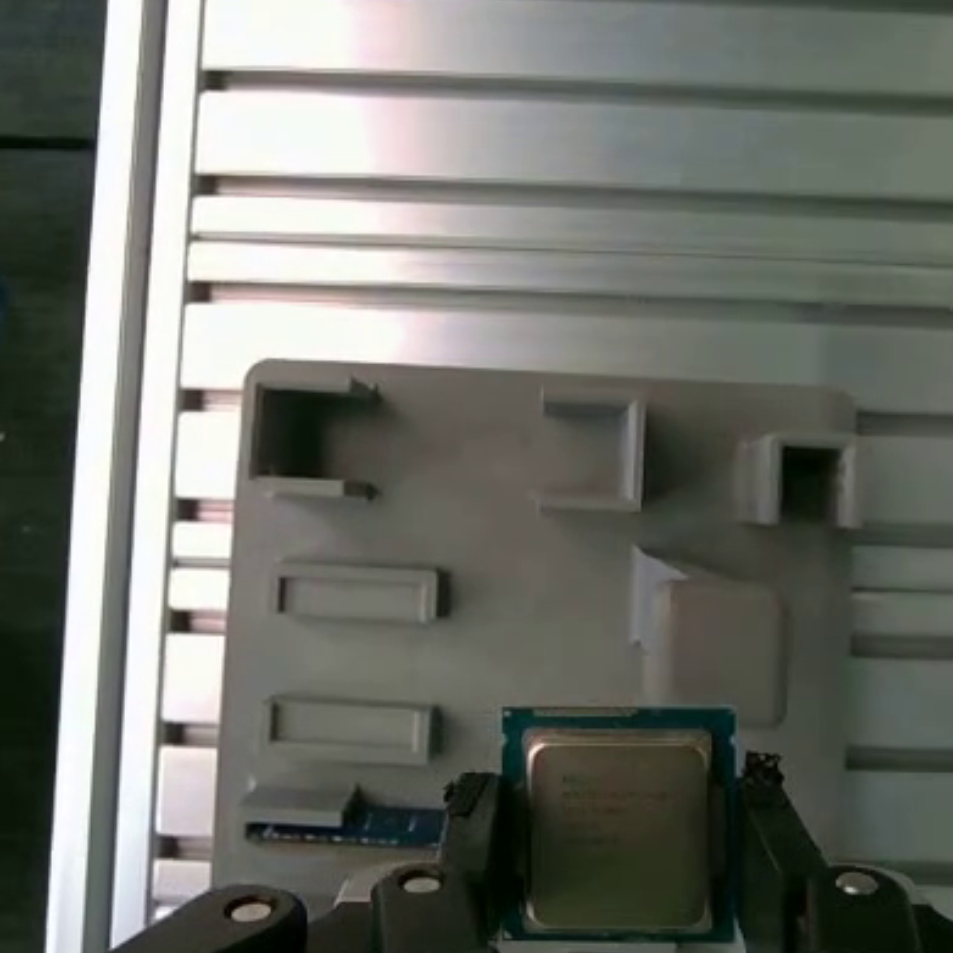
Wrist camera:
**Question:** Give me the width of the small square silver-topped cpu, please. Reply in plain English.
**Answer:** Best guess: 2.8 centimetres.

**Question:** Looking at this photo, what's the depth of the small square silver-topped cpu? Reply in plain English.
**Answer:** The depth is 15.1 centimetres.

